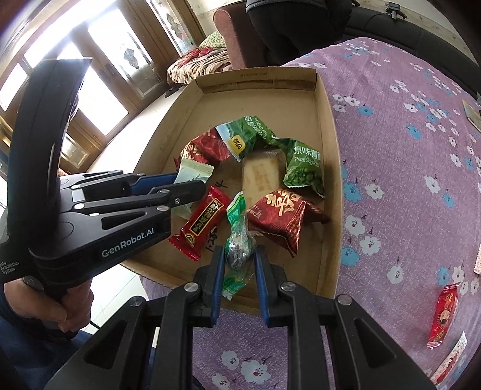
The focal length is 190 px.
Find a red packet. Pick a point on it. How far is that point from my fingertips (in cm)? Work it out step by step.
Where the fingertips would meet: pixel (241, 253), depth: about 12.9 cm
Red packet: pixel (209, 213), depth: about 15.7 cm
Ahead = object depth - fingertip depth = 15.7 - 12.9 = 2.8 cm
Right of the fingertips: about -2.7 cm
Down from the fingertips: about -2.8 cm
Total distance = sqrt(ahead^2 + right^2 + down^2) = sqrt(2.8^2 + (-2.7)^2 + (-2.8)^2) = 4.8 cm
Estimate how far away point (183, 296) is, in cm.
7.0
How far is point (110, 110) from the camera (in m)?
2.038
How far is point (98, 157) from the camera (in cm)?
215.8
